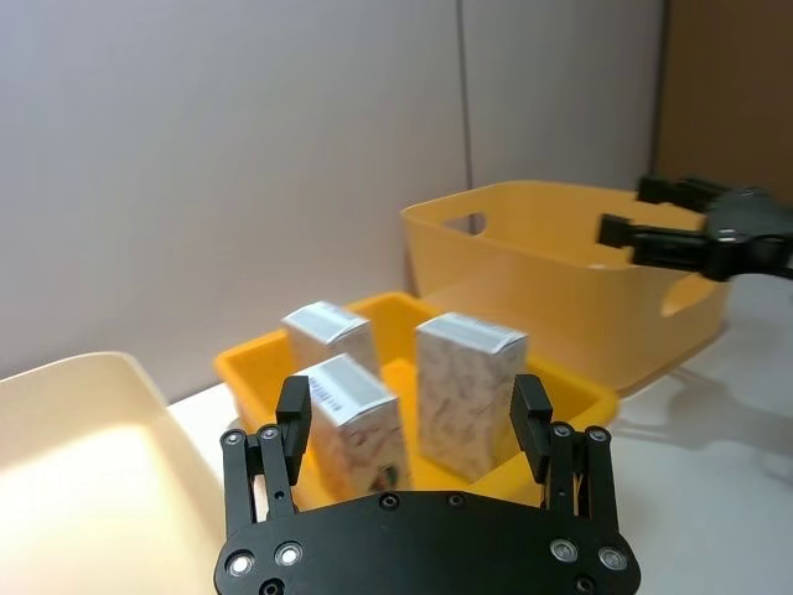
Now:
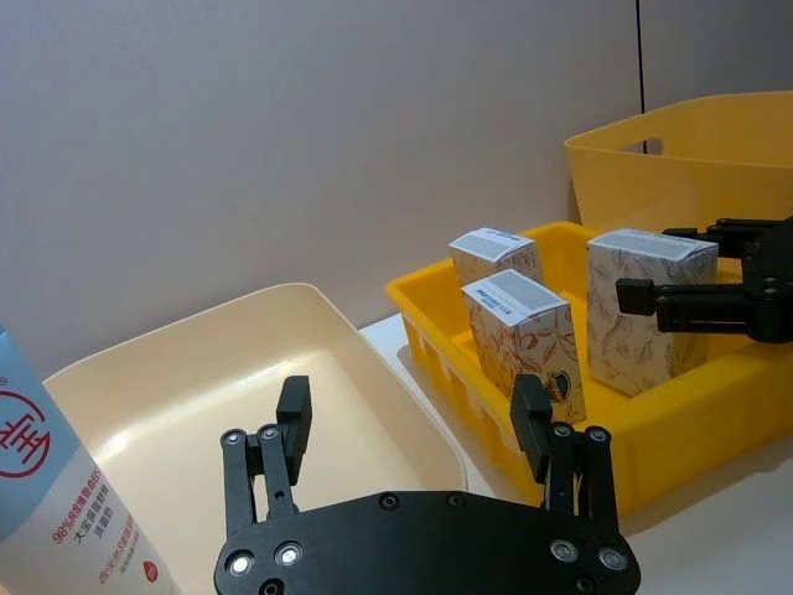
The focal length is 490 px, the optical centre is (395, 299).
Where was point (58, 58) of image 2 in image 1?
out of view
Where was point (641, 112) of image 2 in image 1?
[468, 186]
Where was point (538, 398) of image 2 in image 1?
on the gripper
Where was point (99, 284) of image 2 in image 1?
out of view
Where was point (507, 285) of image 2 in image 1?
[338, 376]
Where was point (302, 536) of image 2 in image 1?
on the gripper
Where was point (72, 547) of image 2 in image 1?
out of view
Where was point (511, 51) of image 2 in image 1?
[352, 123]
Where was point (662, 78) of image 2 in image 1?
[485, 161]
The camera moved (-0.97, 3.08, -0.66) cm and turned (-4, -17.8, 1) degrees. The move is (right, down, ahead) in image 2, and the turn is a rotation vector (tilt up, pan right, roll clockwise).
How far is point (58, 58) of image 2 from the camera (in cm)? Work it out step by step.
Same point in image 1: out of view, so can't triangulate
Depth ~ 35.6 cm
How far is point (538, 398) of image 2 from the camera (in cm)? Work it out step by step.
Same point in image 1: it moves with the camera, so can't triangulate
Depth ~ 17.0 cm
